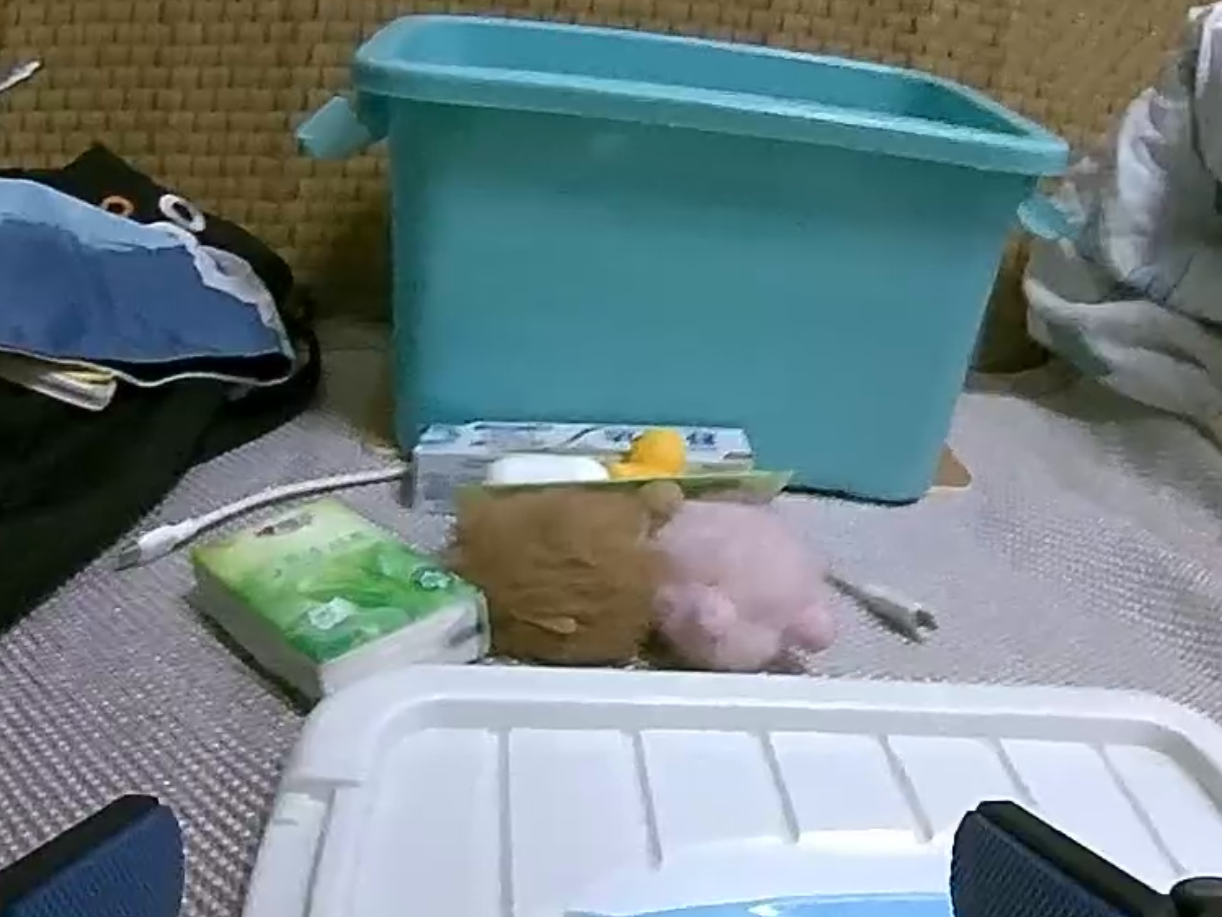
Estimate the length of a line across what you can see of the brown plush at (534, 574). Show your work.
Real size ≈ 5.4 cm
Opposite edges: (461, 574), (654, 574)
Apparent size = 654 − 461 = 193 px
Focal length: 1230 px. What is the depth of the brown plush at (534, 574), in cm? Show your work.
Depth = focal length × real size / apparent size = 1230 × 5.4 / 193 = 34.4 cm
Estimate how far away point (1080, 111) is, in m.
0.65
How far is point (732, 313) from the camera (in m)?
0.44
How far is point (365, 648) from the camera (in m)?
0.31
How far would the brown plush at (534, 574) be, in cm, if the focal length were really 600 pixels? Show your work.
Depth = focal length × real size / apparent size = 600 × 5.4 / 193 = 16.8 cm
